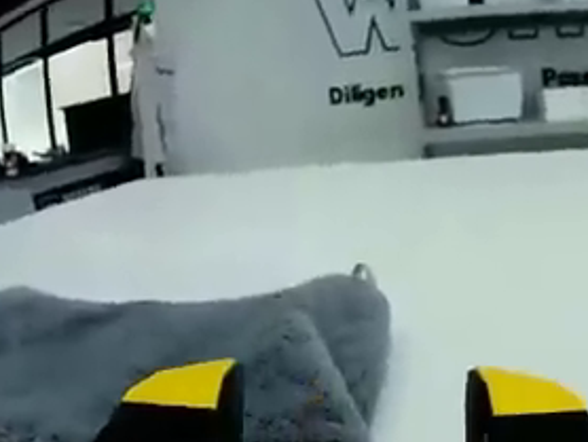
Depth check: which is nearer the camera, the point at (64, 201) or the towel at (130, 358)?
the towel at (130, 358)
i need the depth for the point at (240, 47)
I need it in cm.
~277.1 centimeters
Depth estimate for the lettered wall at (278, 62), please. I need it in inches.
~107.5 inches
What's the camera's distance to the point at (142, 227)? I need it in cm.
~68.6 centimeters
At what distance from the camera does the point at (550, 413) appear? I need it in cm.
~8.0 centimeters
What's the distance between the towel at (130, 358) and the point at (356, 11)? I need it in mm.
~2652 millimeters
